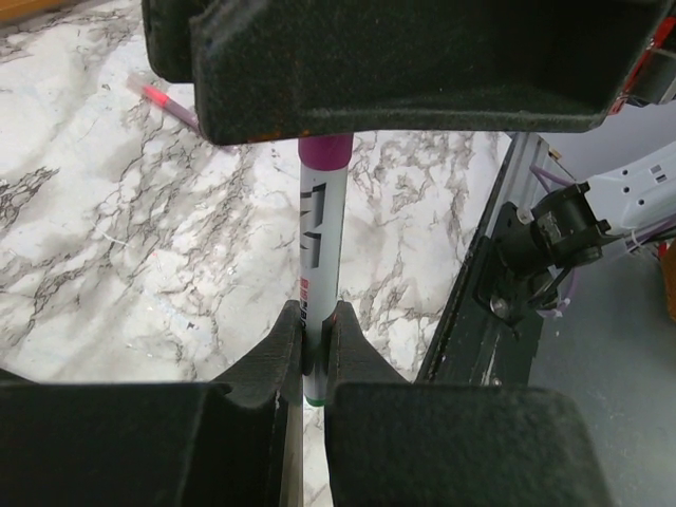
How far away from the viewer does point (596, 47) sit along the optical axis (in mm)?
80

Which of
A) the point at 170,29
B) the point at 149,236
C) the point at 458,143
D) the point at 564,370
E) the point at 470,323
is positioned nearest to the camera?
the point at 170,29

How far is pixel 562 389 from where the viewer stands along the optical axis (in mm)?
528

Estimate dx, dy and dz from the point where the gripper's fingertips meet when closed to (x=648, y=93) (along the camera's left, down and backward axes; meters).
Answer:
(-0.158, -0.100, -0.052)

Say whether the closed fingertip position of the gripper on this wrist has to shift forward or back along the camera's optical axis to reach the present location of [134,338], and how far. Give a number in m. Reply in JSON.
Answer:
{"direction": "forward", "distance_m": 0.170}

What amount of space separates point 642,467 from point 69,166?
0.749 meters

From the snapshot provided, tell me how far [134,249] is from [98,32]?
239 mm

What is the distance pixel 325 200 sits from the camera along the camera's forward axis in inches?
3.38

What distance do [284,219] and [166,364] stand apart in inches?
7.13

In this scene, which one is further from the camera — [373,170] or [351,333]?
[373,170]

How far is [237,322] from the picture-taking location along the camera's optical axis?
363mm

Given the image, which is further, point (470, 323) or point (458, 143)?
point (458, 143)

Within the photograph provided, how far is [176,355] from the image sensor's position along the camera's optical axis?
0.329 meters

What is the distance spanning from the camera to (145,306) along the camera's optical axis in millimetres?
332

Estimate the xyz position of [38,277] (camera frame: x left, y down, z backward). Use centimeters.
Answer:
(22.5, 1.4, -30.4)

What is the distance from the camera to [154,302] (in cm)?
33.6

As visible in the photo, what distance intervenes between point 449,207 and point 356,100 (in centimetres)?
52.3

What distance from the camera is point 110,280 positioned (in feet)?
1.073

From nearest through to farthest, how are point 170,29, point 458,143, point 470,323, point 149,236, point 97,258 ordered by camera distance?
point 170,29
point 97,258
point 149,236
point 470,323
point 458,143

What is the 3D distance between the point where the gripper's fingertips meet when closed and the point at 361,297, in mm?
291

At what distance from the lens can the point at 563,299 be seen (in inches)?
23.54

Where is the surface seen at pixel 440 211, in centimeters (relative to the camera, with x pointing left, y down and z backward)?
(-13.3, -6.3, -55.4)

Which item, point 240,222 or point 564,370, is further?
point 564,370

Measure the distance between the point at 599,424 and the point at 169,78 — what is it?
0.644 meters

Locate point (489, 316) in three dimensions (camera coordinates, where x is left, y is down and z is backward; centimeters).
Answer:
(-18.5, 7.2, -51.8)

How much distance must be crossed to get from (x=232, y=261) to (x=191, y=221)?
52mm

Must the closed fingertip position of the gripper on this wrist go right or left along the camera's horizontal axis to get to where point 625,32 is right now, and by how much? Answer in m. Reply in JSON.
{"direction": "right", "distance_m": 0.059}
